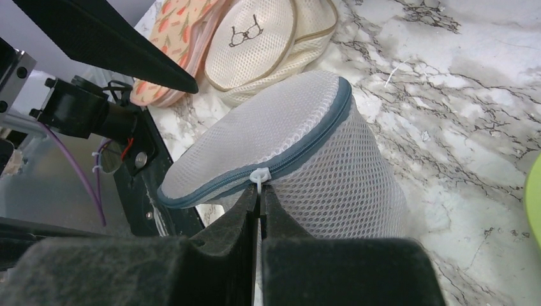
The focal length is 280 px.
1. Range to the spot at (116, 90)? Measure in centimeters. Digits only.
55.3
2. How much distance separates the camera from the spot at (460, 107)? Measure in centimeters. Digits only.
26.7
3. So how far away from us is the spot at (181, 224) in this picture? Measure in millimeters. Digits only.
399
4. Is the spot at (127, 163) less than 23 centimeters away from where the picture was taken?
no
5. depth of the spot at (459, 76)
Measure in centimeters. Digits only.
27.4
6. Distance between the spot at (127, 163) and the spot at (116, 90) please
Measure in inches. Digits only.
6.5
